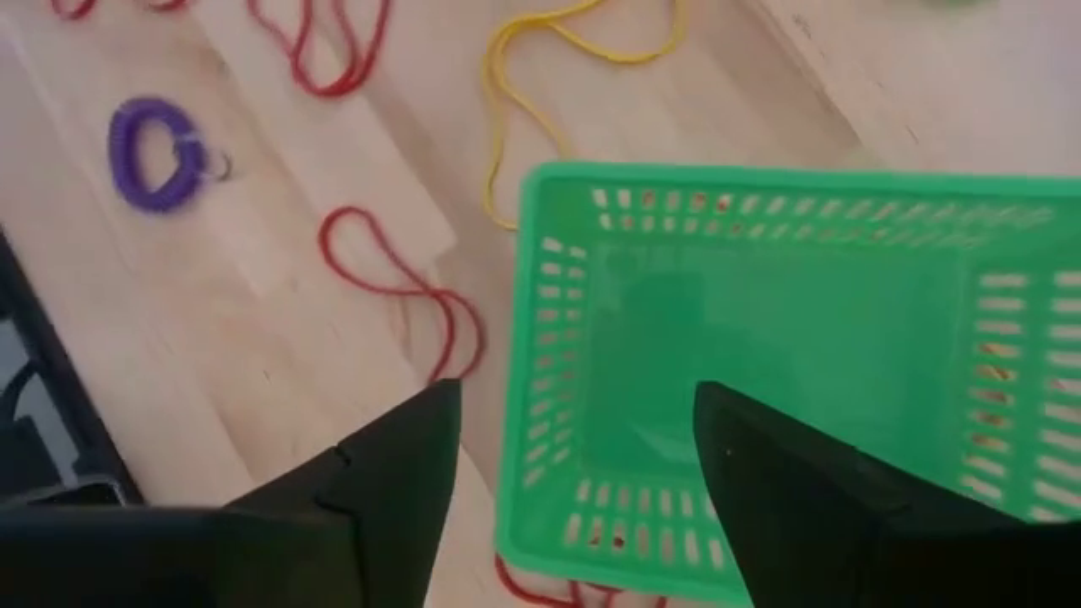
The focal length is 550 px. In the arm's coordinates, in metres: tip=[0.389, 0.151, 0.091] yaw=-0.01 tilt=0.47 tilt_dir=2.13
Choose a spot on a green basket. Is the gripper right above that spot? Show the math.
Green basket: pixel (865, 294)
Going straight down, the gripper lands at: (632, 364)
Error right in the image: about 0.080 m
Error up in the image: about 0.026 m
Image right, in the arm's axes = (cos(yaw), sin(yaw)) = (cos(-0.01), sin(-0.01)) = (1.000, -0.010)
Image up, in the arm's axes = (-sin(yaw), cos(yaw)) = (0.010, 1.000)
Move = error right * image right + error up * image up = 0.080 * (1.000, -0.010) + 0.026 * (0.010, 1.000) = (0.080, 0.025) m
New position = tip + move = (0.389, 0.151) + (0.080, 0.025) = (0.469, 0.176) m
Distance to move = sqrt(0.080^2 + 0.025^2) = 0.084 m
Lined up (within 0.02 m)? 0.084 >= 0.02, so no
